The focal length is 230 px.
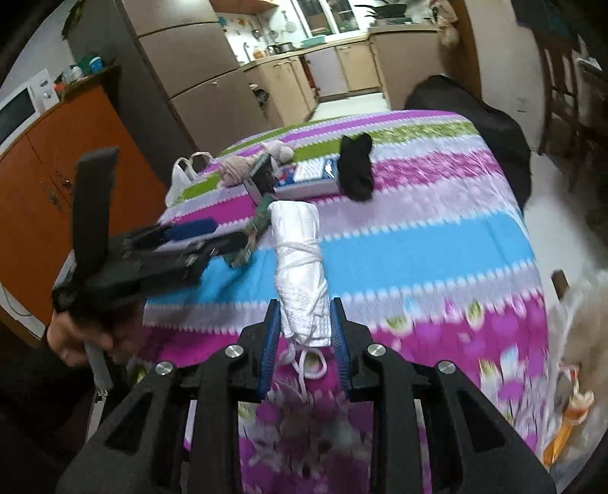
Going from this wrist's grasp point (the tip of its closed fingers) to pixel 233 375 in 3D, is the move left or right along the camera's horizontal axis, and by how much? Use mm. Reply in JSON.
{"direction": "left", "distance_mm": 25}

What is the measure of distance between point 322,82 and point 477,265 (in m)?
3.218

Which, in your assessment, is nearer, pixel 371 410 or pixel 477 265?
pixel 371 410

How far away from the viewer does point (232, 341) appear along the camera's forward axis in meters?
0.178

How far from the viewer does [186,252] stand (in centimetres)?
14.6

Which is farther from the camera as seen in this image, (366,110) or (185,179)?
(366,110)

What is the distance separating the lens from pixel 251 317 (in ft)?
0.615

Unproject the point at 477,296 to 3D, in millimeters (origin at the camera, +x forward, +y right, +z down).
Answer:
(131, 122, 33)

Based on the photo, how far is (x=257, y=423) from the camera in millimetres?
126

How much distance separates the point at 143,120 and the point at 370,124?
0.945 metres

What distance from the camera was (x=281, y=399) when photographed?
134mm

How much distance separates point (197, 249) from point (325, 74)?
319.2 centimetres

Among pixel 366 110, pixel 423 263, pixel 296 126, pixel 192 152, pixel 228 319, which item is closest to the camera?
pixel 423 263

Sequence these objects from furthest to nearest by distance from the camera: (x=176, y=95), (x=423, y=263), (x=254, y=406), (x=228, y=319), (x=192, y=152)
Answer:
1. (x=192, y=152)
2. (x=176, y=95)
3. (x=228, y=319)
4. (x=423, y=263)
5. (x=254, y=406)

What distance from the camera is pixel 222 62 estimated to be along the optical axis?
83.8 cm

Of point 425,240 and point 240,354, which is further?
point 425,240

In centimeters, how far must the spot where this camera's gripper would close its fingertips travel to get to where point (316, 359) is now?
4.3

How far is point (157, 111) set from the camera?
0.682m

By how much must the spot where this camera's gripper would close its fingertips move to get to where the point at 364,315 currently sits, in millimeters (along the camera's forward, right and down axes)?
(28, 40, 9)

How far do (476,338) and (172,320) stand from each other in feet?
0.909

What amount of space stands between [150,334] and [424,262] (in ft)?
0.955

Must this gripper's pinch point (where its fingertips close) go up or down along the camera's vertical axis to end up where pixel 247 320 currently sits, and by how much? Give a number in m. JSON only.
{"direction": "down", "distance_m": 0.023}

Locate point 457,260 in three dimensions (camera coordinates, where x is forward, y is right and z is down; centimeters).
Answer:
(15.5, 11.9, 0.7)

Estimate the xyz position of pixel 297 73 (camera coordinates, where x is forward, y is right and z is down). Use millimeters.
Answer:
(1907, -90, -1840)

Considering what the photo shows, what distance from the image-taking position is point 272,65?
1.422 meters

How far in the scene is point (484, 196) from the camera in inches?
7.17

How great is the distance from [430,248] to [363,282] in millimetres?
64
